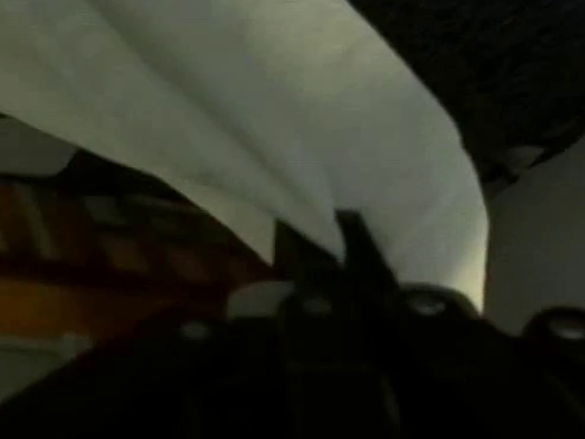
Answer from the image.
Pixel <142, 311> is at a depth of 38.6 in.
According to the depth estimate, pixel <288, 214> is 6.8 in from the camera.
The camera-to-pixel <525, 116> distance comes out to 42.4 in.
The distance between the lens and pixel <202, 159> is 7.0 in.
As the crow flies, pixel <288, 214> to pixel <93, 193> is 33.8 in.
